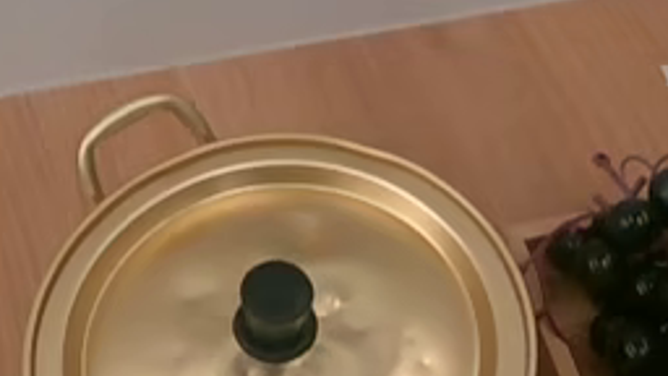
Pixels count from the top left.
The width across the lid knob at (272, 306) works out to 2.4 cm.
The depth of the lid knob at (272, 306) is 31.6 cm.
